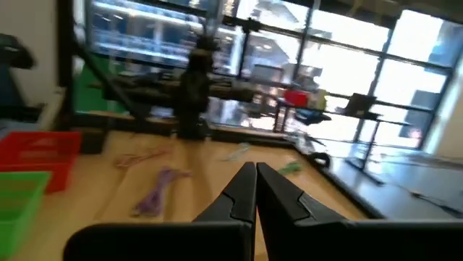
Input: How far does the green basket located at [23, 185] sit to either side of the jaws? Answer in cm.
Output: left by 31.0 cm
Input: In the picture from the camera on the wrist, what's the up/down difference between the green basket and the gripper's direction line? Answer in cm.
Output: down by 13.1 cm
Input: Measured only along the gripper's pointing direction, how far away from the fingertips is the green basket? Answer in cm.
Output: 18.3 cm
